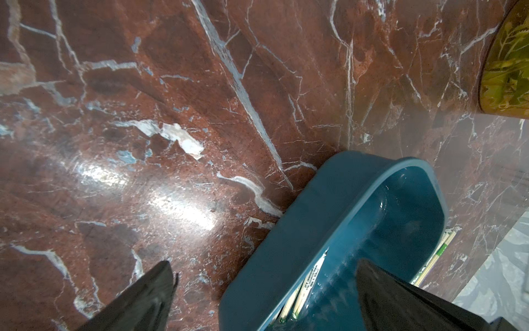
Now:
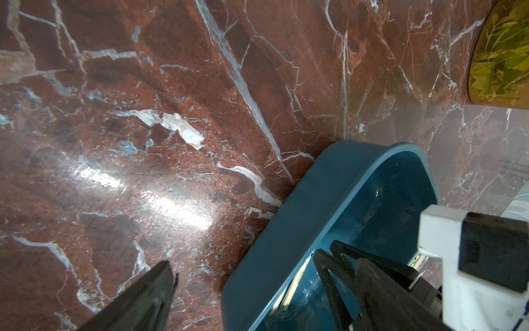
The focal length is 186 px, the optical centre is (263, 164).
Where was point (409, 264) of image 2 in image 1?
[413, 279]
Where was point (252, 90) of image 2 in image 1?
[254, 100]
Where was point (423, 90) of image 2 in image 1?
[431, 99]
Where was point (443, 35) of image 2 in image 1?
[453, 44]
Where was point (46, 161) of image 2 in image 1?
[45, 171]
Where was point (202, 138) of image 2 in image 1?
[201, 148]
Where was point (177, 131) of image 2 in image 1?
[176, 141]
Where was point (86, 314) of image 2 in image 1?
[83, 321]
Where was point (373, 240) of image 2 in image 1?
[377, 253]
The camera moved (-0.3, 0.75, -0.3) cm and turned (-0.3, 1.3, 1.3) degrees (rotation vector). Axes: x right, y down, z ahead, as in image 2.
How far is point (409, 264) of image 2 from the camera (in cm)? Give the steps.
Match in image 1: (413, 279)
Lens distortion: small, but non-square pixels can throw off triangulation
Depth ≈ 21.2 cm
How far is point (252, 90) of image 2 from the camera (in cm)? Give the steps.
Match in image 1: (254, 100)
Lens distortion: small
With the camera's turn undone = (254, 100) rotated by (0.3, -1.3, -1.3) degrees = (248, 99)
Parallax in y = 99 − 90 = 9 px, too small to triangulate
Depth ≈ 14.5 cm
